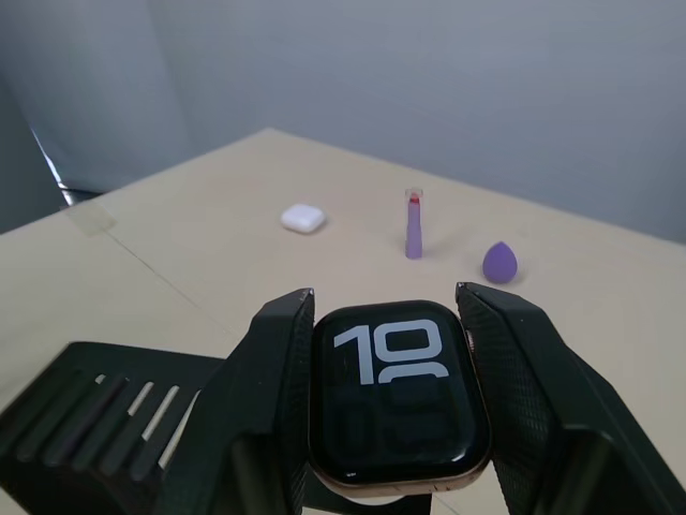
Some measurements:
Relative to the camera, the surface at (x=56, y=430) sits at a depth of 11.8 cm.
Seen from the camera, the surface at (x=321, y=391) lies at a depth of 8.2 cm.
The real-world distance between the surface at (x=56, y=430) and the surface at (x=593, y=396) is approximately 13.6 cm.
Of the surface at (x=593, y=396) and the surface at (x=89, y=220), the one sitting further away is the surface at (x=89, y=220).
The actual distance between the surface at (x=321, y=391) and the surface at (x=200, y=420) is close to 2.9 cm.
